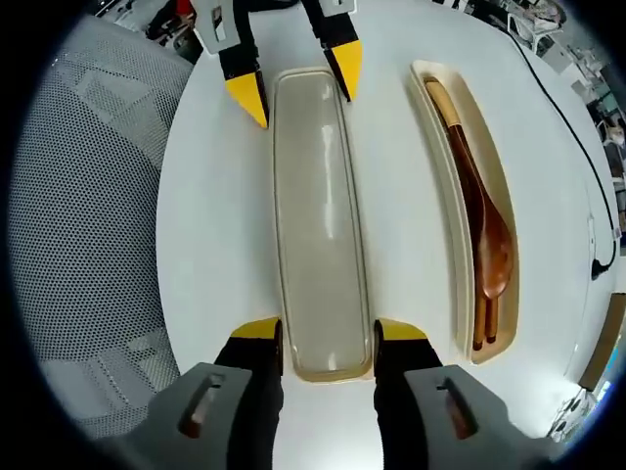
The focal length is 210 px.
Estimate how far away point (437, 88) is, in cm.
12.0
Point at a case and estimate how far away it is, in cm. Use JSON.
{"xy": [446, 191], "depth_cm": 12.1}
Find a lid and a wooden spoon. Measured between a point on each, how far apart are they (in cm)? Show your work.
Lid: at (315, 215), depth ≈ 12.9 cm
Wooden spoon: at (486, 233), depth ≈ 10.3 cm
Difference across the image ≈ 11.2 cm
Depth difference = 12.9 - 10.3 = 2.6 cm
Straight-line distance = √(difference across the image² + depth difference²) = √(11.2² + 2.6²) = 11.5 cm
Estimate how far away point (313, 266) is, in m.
0.125
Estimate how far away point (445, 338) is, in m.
0.115
